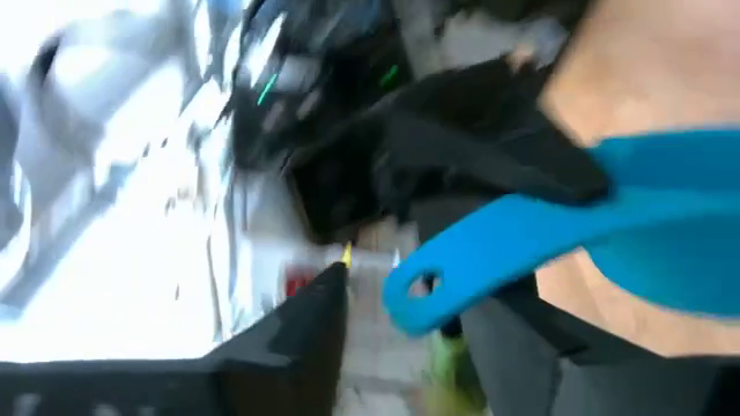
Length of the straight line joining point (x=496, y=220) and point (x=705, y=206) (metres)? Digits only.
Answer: 0.047
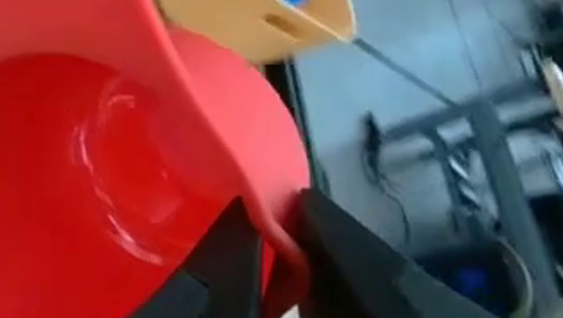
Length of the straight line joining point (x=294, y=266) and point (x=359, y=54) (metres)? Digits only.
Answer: 3.053
